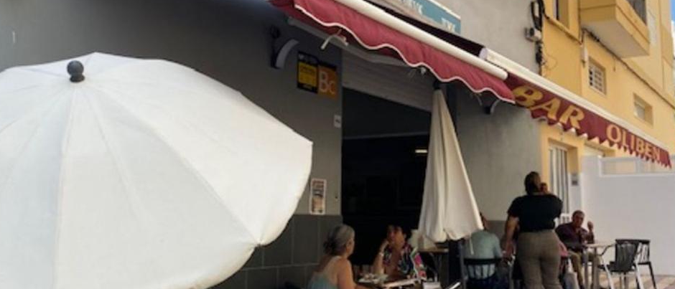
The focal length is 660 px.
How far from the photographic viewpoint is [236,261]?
263 cm

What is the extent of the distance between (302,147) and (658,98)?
67.0 ft

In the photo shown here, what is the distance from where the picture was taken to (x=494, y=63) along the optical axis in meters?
6.59

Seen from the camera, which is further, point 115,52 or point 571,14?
point 571,14

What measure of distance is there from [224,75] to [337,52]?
1709mm

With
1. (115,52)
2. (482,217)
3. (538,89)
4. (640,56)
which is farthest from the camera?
(640,56)

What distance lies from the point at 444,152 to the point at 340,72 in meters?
1.40

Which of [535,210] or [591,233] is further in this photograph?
[591,233]

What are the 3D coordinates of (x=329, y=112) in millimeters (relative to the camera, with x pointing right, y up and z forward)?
(-76, 327, 6824)

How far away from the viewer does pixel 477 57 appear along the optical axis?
6.30 m

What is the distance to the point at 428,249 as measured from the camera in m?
8.91

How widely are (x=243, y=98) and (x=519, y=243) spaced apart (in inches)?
198

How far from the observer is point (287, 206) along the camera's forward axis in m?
3.02

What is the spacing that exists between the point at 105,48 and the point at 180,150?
2.27 meters

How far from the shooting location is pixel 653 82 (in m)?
20.1

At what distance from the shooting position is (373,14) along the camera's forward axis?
470cm

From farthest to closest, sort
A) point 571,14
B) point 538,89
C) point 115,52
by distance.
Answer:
point 571,14
point 538,89
point 115,52

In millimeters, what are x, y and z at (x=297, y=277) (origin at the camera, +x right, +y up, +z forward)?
(-374, -1259, 6277)

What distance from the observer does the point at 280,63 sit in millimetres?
6086

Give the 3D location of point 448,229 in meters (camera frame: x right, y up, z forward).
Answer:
(1.16, -0.89, 6.89)

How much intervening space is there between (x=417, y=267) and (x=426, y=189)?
903 mm

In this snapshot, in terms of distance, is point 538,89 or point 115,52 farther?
point 538,89

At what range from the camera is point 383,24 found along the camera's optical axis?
4822mm
